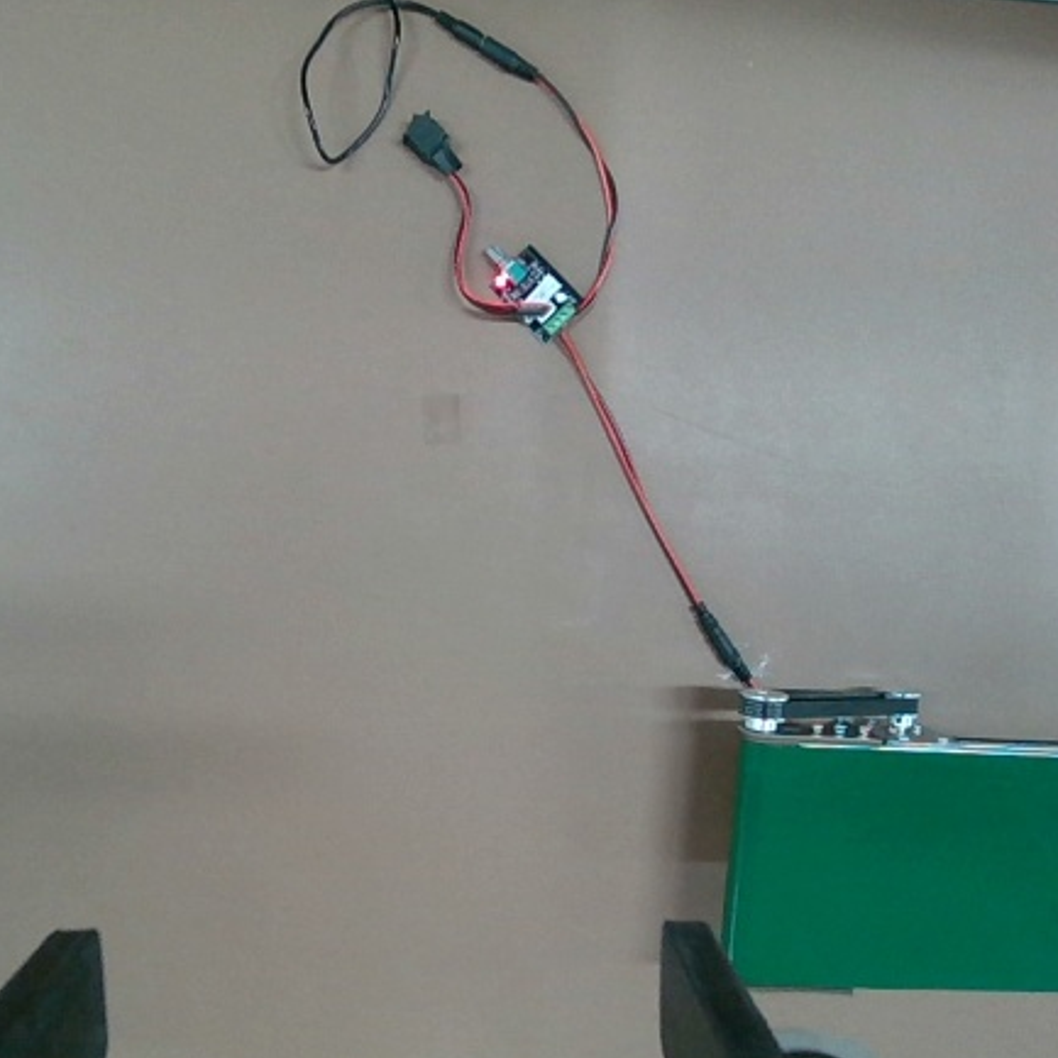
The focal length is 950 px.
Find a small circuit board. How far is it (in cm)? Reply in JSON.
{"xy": [524, 279], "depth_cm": 56.9}
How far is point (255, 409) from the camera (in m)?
0.58
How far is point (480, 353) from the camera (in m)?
0.58
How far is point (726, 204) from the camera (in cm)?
58.0
